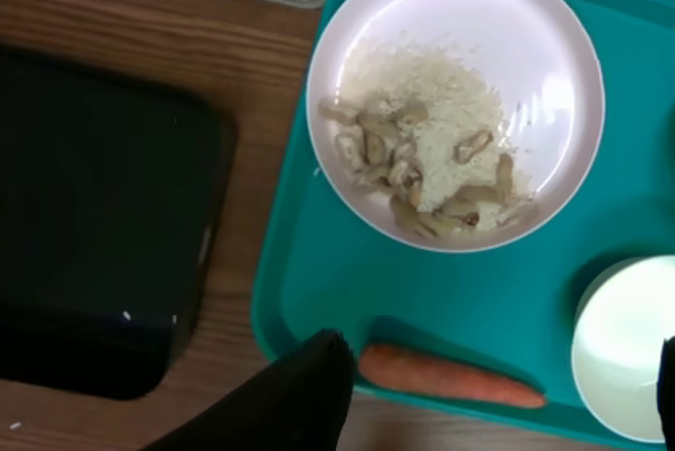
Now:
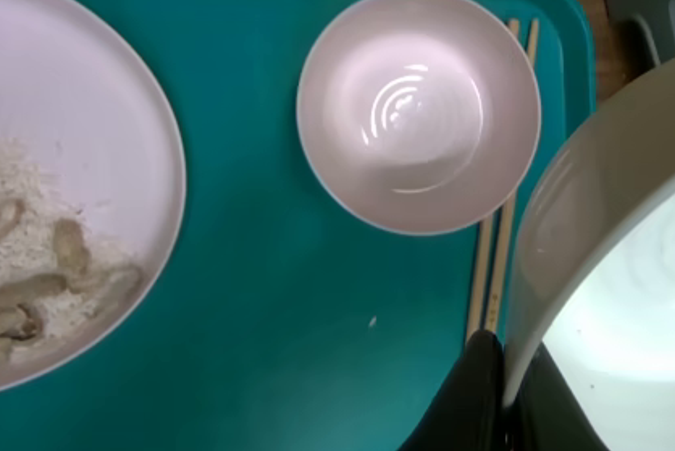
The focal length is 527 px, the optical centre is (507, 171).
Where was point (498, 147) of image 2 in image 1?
out of view
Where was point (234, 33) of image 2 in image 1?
[645, 58]
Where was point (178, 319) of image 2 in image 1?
[540, 248]
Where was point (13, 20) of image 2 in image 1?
[527, 16]
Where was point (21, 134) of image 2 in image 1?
[502, 90]
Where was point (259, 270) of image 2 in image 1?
[601, 233]
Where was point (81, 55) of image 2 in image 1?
[555, 49]
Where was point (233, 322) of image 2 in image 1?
[572, 264]
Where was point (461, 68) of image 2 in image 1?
out of view
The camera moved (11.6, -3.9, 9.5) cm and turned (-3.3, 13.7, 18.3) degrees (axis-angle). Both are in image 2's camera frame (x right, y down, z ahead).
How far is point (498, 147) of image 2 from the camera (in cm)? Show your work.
Same point in image 1: out of view, so can't triangulate
Estimated depth ~ 29.5 cm
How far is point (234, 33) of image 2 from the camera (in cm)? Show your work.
Same point in image 1: (645, 58)
Lens distortion: small
Corrected for the turn = (645, 58) rotated by (3.3, -13.7, -18.3) degrees = (473, 12)
Disparity in x = 473 - 234 = 239 px
Pixels from centre = 473 - 507 = -34 px
Depth = (focal length * move right - pixels from centre * move ahead) / disparity = (527 * 11.6 - (-34) * 9.5) / 239 = (6113.2 - (-323)) / 239 = 6436.2 / 239 = 26.9 cm
